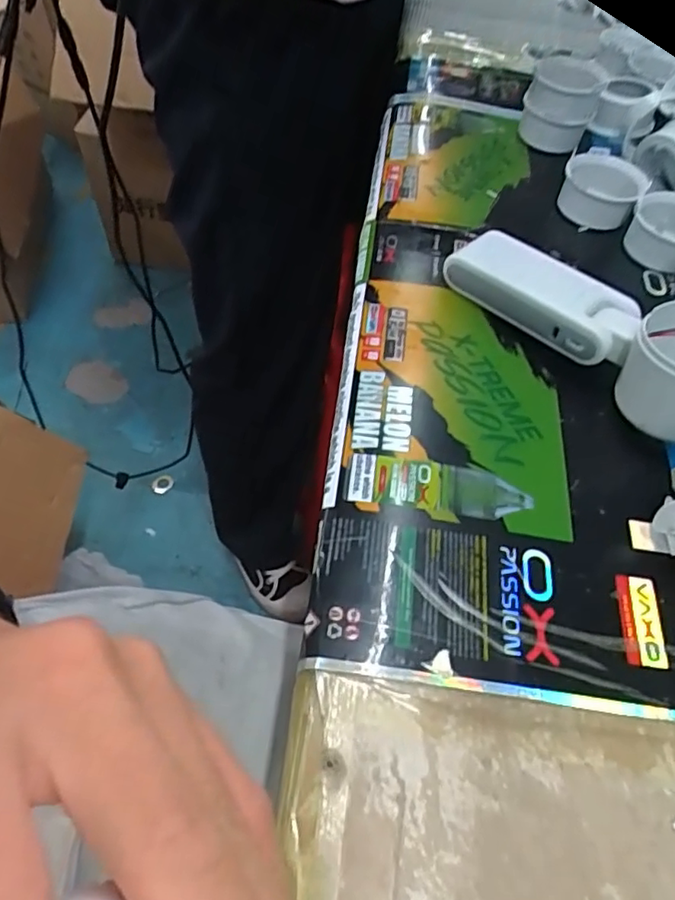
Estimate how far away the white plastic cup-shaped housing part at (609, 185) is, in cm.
41.0
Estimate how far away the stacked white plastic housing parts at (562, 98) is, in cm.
45.3
